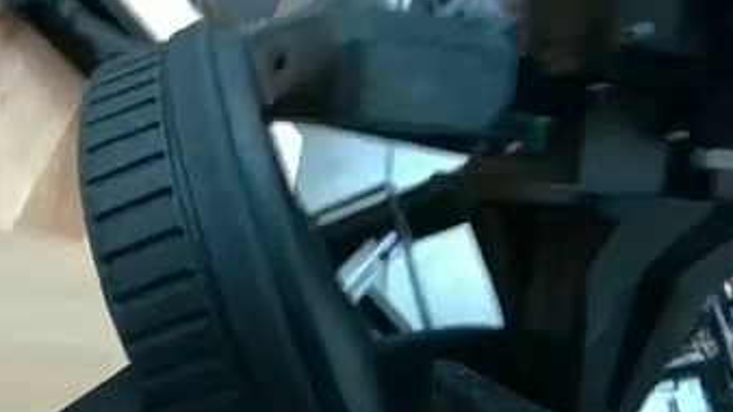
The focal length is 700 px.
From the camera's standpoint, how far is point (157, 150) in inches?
3.76

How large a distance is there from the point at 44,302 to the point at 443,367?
0.28 m

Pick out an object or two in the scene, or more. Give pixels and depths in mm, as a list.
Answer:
- held slide [194, 291]: 89 mm

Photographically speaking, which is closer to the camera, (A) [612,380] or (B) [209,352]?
(B) [209,352]

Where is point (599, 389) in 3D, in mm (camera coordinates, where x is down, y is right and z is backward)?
(37, 46, -148)

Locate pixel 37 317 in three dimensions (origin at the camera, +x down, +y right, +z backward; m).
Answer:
(0.054, -0.161, -0.321)

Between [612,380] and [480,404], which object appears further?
[612,380]

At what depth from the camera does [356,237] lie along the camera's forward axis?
0.58 meters

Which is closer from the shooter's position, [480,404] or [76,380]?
[480,404]

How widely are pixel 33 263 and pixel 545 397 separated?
0.896 ft

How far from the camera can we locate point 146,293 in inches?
3.53

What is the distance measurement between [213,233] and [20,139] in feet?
1.24

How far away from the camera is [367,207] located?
0.59m

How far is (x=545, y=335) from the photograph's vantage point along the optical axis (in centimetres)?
14.9

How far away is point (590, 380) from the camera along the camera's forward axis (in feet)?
0.48

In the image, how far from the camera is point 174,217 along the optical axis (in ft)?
0.30

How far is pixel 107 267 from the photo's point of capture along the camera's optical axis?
0.09 m

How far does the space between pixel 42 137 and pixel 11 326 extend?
0.538 ft
